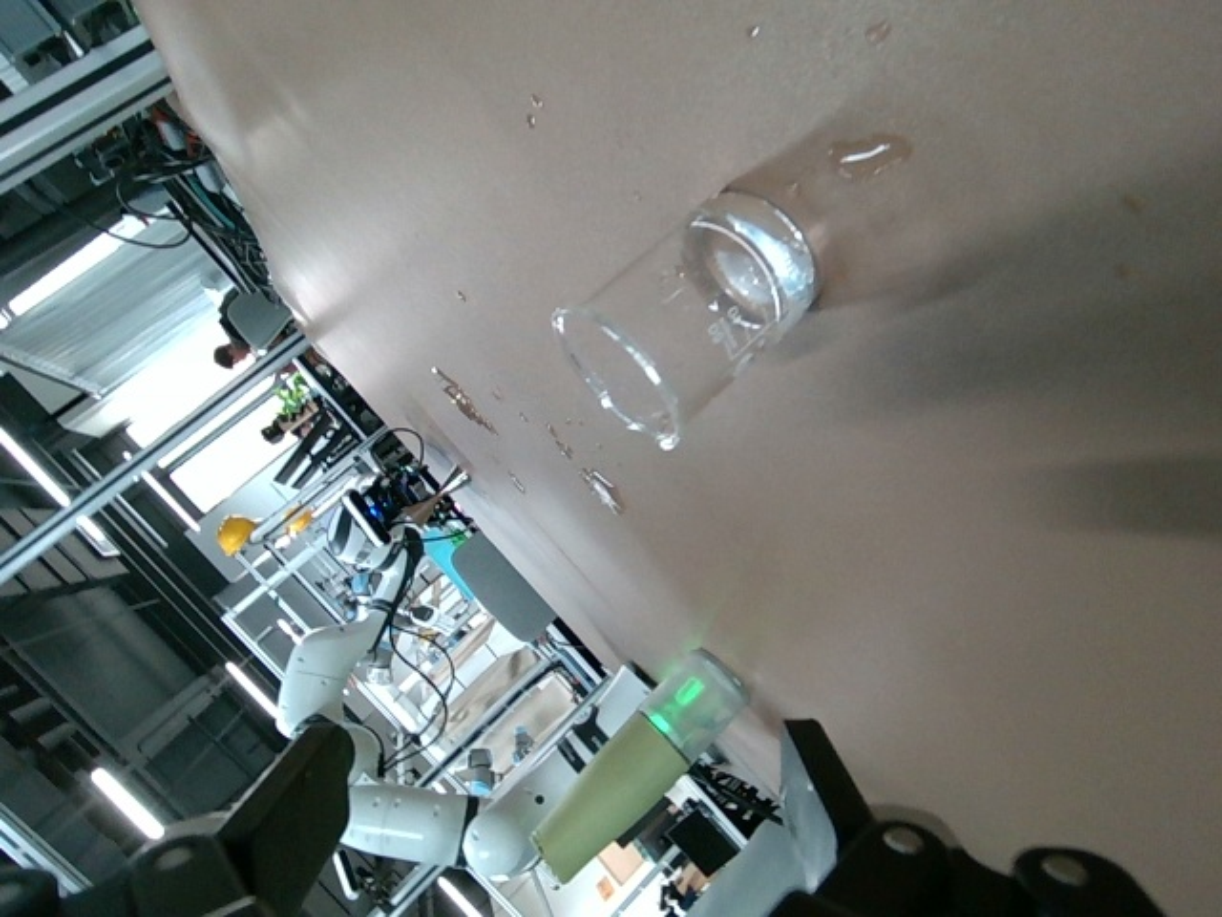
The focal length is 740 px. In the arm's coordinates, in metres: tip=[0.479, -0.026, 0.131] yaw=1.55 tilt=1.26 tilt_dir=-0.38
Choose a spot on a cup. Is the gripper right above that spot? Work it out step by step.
Cup: pixel (718, 291)
Spot straight below the gripper: (935, 367)
Gap right in the image: about -0.053 m
Gap up in the image: about 0.009 m
Image right, in the arm's axes = (cos(yaw), sin(yaw)) = (cos(1.55), sin(1.55)) = (0.021, 1.000)
Image up, in the arm's axes = (-sin(yaw), cos(yaw)) = (-1.000, 0.021)
Move = gap right * image right + gap up * image up = -0.053 * (0.021, 1.000) + 0.009 * (-1.000, 0.021) = (-0.010, -0.053) m
New position = tip + move = (0.479, -0.026) + (-0.010, -0.053) = (0.469, -0.079) m
Distance to move = sqrt((-0.010)^2 + (-0.053)^2) = 0.054 m
Lined up (within 0.02 m)? 0.054 >= 0.02, so no
